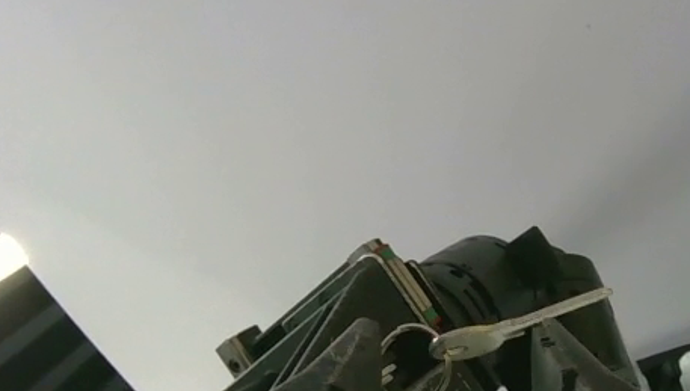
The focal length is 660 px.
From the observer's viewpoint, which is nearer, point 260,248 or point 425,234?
point 425,234

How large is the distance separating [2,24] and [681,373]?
2.315 feet

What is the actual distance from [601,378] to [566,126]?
0.55 meters

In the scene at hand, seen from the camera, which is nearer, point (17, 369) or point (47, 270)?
point (47, 270)

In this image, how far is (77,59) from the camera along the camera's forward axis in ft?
2.34

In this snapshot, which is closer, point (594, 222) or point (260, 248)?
point (594, 222)

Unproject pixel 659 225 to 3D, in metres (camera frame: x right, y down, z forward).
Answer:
(0.316, 0.028, 0.621)

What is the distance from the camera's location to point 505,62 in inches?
23.63

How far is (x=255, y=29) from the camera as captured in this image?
0.65 m

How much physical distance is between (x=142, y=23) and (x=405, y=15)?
0.828ft

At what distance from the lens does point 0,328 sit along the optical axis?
8.116 feet

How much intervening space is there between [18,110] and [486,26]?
492mm

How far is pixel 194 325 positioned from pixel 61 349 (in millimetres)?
2064

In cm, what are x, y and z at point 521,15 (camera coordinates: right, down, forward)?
(15.7, -15.9, 58.0)

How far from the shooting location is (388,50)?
0.62 metres

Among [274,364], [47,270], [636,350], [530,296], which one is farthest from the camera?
[47,270]

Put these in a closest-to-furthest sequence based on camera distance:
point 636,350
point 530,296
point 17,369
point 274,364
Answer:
point 274,364
point 530,296
point 636,350
point 17,369

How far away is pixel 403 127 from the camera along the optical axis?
2.137ft

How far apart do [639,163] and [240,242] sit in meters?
0.43

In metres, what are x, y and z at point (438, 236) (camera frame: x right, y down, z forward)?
(0.100, 0.043, 0.690)

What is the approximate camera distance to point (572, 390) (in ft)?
0.30

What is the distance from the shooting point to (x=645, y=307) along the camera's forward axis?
2.162 feet

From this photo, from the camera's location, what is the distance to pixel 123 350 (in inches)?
34.31
